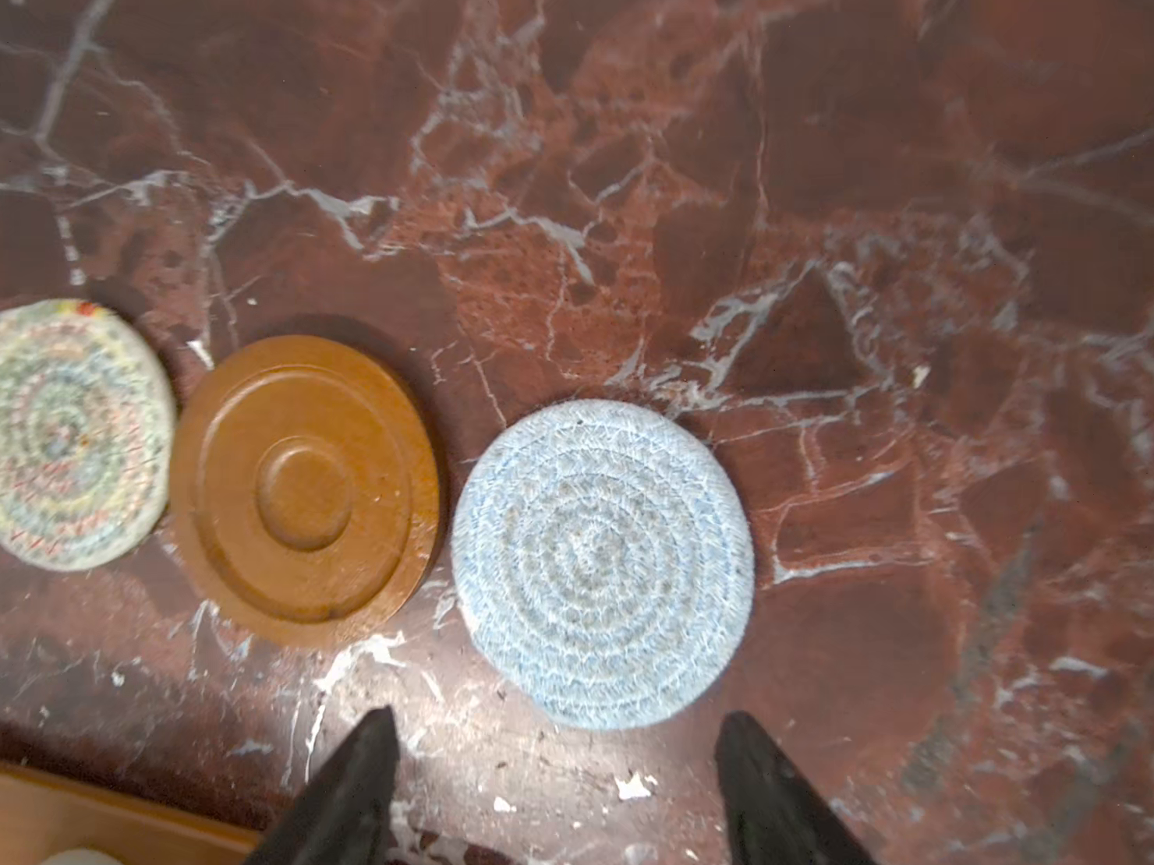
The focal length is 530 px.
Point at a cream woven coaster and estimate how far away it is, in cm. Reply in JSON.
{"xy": [59, 436], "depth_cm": 21.6}
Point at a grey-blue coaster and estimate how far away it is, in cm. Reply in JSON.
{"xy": [603, 564], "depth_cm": 18.3}
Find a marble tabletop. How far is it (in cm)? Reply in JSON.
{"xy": [874, 204], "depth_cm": 16.9}
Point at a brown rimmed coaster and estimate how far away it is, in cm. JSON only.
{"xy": [302, 488], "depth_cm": 20.1}
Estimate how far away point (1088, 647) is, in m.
0.165
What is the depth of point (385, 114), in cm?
19.4
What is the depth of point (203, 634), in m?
0.218
